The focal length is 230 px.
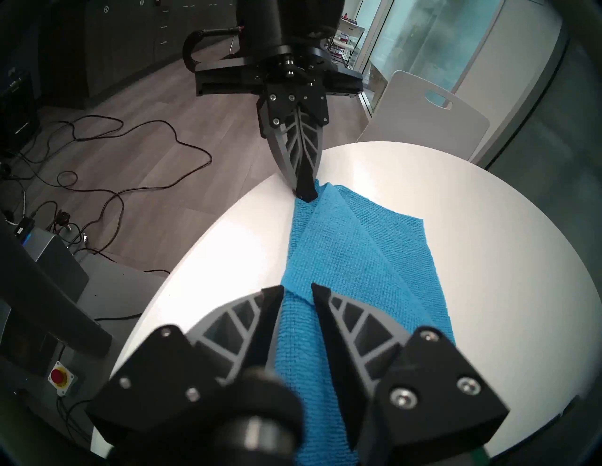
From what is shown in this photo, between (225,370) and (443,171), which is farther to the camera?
(443,171)

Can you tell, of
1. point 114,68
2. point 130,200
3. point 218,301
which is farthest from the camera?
point 114,68

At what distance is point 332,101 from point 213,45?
206.1 cm

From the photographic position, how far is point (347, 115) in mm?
2562

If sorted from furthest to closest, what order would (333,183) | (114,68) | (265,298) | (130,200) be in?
1. (114,68)
2. (130,200)
3. (333,183)
4. (265,298)

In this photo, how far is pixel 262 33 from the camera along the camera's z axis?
0.487ft

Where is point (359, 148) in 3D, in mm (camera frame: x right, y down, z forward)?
(84, -108, 308)

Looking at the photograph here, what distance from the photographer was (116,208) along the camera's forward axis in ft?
3.218

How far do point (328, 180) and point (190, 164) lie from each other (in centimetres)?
130.1

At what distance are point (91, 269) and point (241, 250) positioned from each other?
2.918ft

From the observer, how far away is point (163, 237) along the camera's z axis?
3.179 feet

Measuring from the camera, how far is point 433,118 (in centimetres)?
78.9

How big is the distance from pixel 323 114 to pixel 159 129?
1.687 metres

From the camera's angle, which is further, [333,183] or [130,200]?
[130,200]

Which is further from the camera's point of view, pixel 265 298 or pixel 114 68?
pixel 114 68

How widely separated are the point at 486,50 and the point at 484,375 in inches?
61.17

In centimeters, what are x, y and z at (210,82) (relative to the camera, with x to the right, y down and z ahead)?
(-6.6, -10.8, 15.9)

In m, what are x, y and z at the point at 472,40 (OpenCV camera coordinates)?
(1.115, -1.196, 1.118)

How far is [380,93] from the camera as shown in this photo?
2684 millimetres

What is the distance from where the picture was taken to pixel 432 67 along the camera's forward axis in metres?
1.590

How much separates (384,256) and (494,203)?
12.14 inches

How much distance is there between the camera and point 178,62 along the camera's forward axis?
2.314m

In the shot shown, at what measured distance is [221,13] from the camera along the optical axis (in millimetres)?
2715
